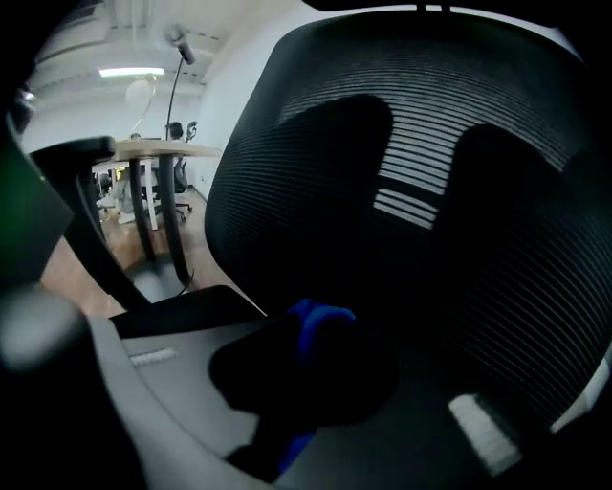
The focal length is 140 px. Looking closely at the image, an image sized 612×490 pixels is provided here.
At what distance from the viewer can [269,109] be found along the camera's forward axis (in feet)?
0.35

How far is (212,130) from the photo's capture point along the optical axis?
1.45 m

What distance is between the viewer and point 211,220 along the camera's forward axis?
6.48 inches

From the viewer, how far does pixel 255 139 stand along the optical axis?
4.55 inches

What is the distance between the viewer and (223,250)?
0.529 feet

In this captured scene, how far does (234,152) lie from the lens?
13.4 cm

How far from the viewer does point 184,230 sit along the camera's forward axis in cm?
127.4

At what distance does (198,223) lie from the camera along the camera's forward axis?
4.880 ft

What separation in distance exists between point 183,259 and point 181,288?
0.17 meters

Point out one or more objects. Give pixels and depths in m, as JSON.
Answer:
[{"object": "blue cloth", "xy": [321, 322], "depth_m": 0.091}]

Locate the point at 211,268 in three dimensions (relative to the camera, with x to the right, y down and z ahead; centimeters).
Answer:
(-71.1, 19.2, 94.7)

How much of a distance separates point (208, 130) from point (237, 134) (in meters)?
2.45

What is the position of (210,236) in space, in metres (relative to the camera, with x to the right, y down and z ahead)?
(-0.130, -0.008, 0.173)
